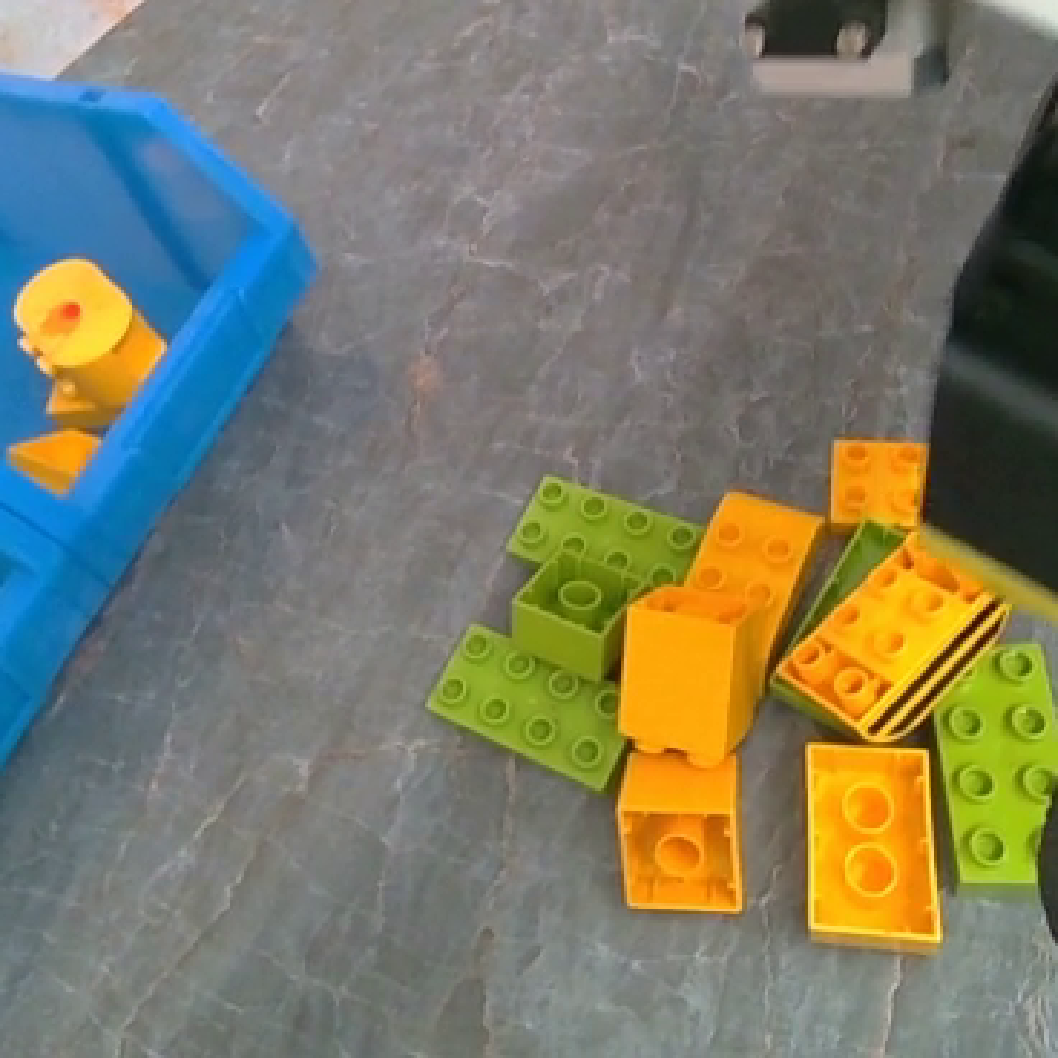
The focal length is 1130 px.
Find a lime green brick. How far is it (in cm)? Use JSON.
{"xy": [1001, 754], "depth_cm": 30.2}
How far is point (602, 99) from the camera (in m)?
0.524
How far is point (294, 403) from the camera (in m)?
0.461
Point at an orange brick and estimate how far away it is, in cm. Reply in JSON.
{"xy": [875, 892], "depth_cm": 28.7}
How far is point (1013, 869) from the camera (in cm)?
28.6
